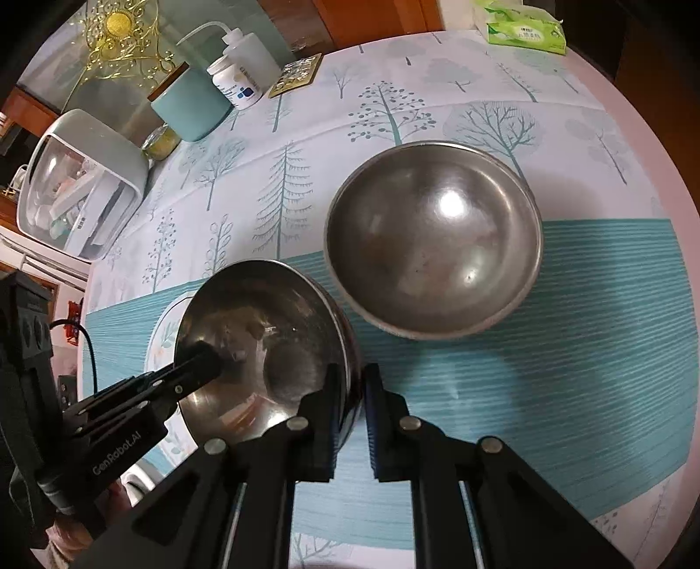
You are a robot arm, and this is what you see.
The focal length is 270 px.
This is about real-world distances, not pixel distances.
range point (488, 336) to point (407, 474) = 11.2 cm
point (242, 420) depth from viewpoint = 15.0 cm
farther one between point (527, 288) and point (427, 346) = Point (427, 346)
